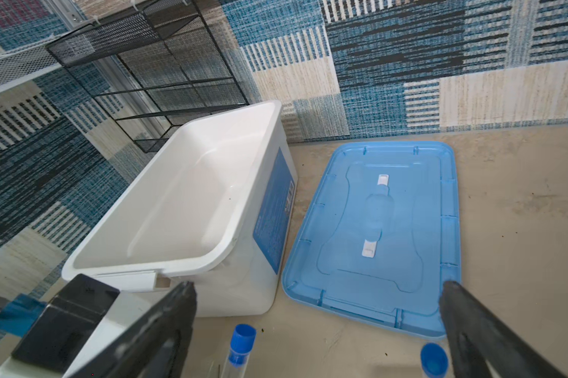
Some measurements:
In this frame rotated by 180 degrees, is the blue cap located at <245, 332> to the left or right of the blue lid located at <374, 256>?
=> right
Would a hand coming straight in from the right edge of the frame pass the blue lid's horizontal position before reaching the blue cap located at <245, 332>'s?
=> yes
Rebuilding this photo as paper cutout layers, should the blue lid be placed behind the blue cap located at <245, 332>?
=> yes
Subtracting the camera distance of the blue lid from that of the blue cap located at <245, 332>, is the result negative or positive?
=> negative
